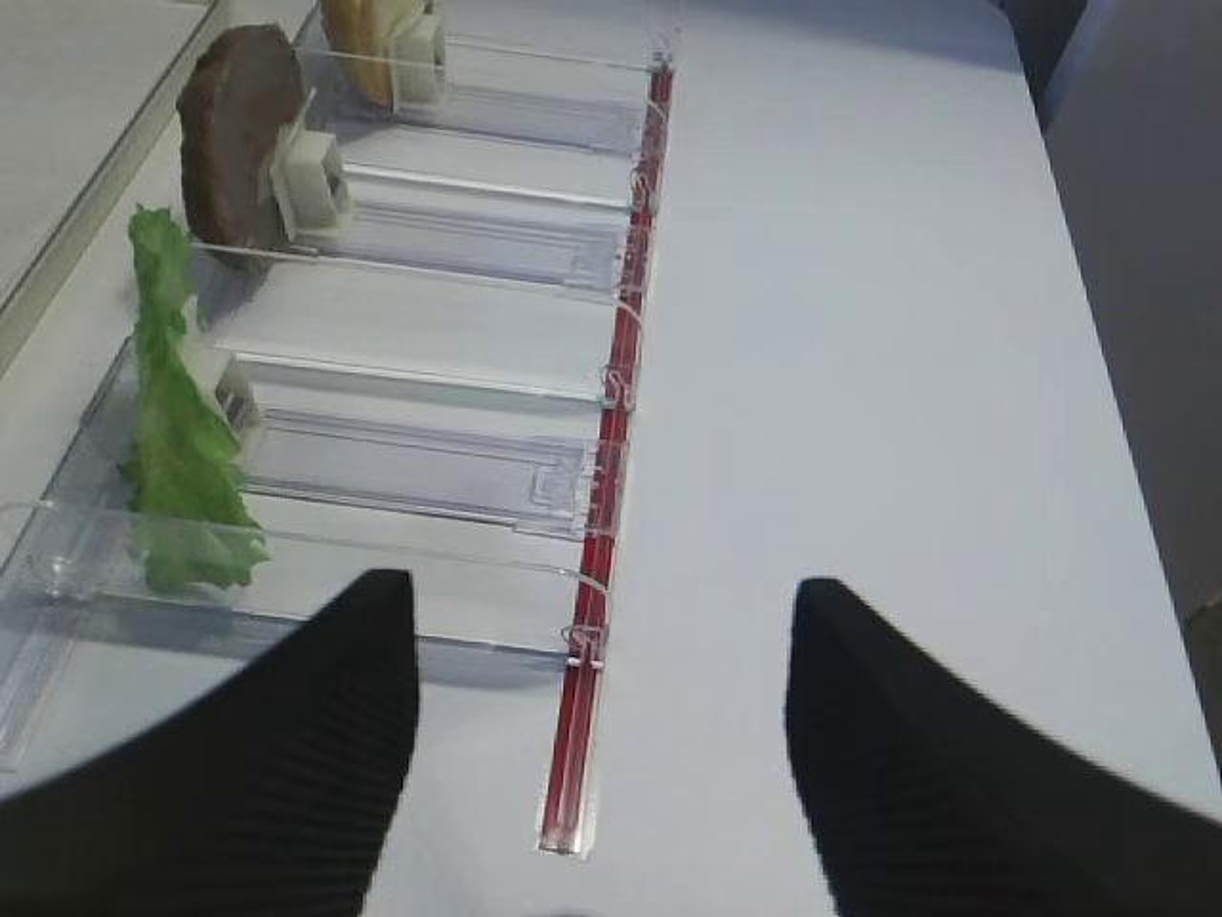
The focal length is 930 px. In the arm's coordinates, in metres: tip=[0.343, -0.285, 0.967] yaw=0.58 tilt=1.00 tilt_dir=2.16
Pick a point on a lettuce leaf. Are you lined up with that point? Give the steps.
Lettuce leaf: pixel (184, 467)
Spot straight below the gripper: (615, 874)
Error right in the image ≈ -0.120 m
Error up in the image ≈ 0.092 m
Image right, in the arm's axes = (cos(yaw), sin(yaw)) = (cos(0.58), sin(0.58)) = (0.836, 0.548)
Image up, in the arm's axes = (-sin(yaw), cos(yaw)) = (-0.548, 0.836)
Move = error right × image right + error up × image up = -0.120 × (0.836, 0.548) + 0.092 × (-0.548, 0.836) = (-0.151, 0.011) m
Goal = tip + move = (0.343, -0.285) + (-0.151, 0.011) = (0.192, -0.274) m
Length of the move = √((-0.151)² + 0.011²) = 0.151 m
Lined up (within 0.02 m)? 0.151 ≥ 0.02, so no
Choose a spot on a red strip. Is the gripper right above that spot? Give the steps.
Red strip: pixel (579, 702)
Spot straight below the gripper: (615, 874)
Error right in the image ≈ -0.011 m
Error up in the image ≈ 0.048 m
Image right, in the arm's axes = (cos(yaw), sin(yaw)) = (cos(0.58), sin(0.58)) = (0.836, 0.548)
Image up, in the arm's axes = (-sin(yaw), cos(yaw)) = (-0.548, 0.836)
Move = error right × image right + error up × image up = -0.011 × (0.836, 0.548) + 0.048 × (-0.548, 0.836) = (-0.036, 0.034) m
Goal = tip + move = (0.343, -0.285) + (-0.036, 0.034) = (0.307, -0.251) m
Length of the move = √((-0.036)² + 0.034²) = 0.050 m
Lined up (within 0.02 m)? 0.050 ≥ 0.02, so no
